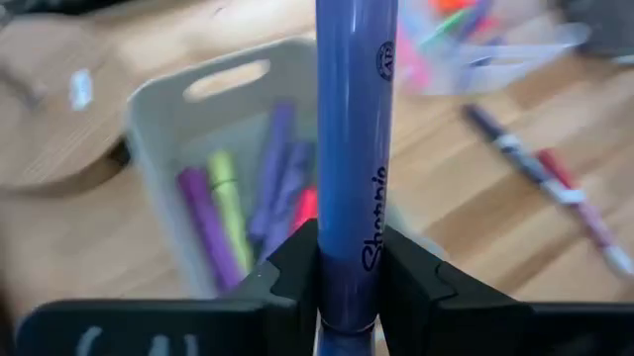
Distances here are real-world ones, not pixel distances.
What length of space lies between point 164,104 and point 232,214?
9.0cm

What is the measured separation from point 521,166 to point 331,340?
0.32m

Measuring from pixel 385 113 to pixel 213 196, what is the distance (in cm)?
20.2

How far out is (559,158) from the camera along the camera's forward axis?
0.33m

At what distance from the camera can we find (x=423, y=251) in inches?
3.18

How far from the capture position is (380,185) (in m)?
0.07

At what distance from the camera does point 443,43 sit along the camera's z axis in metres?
0.34

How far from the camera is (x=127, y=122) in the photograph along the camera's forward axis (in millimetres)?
185

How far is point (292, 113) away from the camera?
0.899 ft

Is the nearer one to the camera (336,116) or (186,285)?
(336,116)

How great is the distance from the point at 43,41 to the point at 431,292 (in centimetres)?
31.6

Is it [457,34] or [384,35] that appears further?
[457,34]

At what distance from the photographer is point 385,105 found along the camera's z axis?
69mm

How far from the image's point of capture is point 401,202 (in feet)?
0.94

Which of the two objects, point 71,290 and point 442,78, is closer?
point 71,290

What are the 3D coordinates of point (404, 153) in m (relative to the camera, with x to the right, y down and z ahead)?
(0.080, -0.026, 0.302)

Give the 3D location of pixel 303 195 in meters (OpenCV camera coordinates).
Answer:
(-0.012, 0.011, 0.257)

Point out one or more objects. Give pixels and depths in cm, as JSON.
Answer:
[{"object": "purple marker", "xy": [354, 169], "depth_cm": 7.0}]
